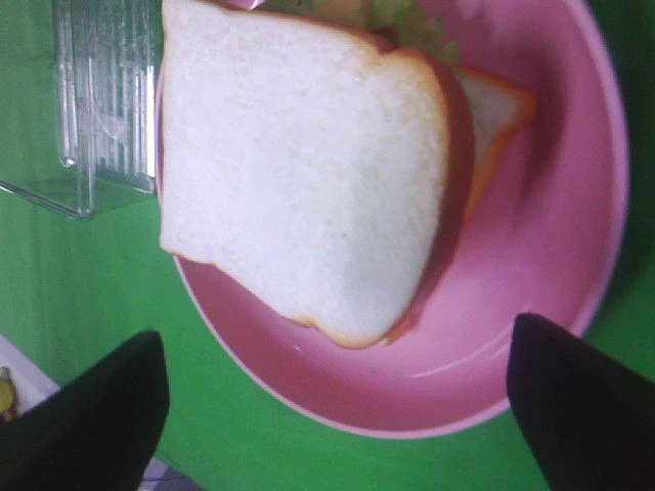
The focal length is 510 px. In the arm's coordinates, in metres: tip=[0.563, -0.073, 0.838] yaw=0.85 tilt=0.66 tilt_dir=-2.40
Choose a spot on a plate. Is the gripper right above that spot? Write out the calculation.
Plate: pixel (539, 246)
Going straight down, the gripper lands at: (493, 274)
Gap right in the image ≈ 0.015 m
Gap up in the image ≈ 0.015 m
Image right, in the arm's axes = (cos(yaw), sin(yaw)) = (cos(0.85), sin(0.85)) = (0.660, 0.751)
Image up, in the arm's axes = (-sin(yaw), cos(yaw)) = (-0.751, 0.660)
Move = gap right × image right + gap up × image up = 0.015 × (0.660, 0.751) + 0.015 × (-0.751, 0.660) = (-0.001, 0.021) m
New position = tip + move = (0.563, -0.073) + (-0.001, 0.021) = (0.562, -0.052) m
Distance to move = √((-0.001)² + 0.021²) = 0.021 m
Lined up (within 0.02 m)? 0.021 ≥ 0.02, so no
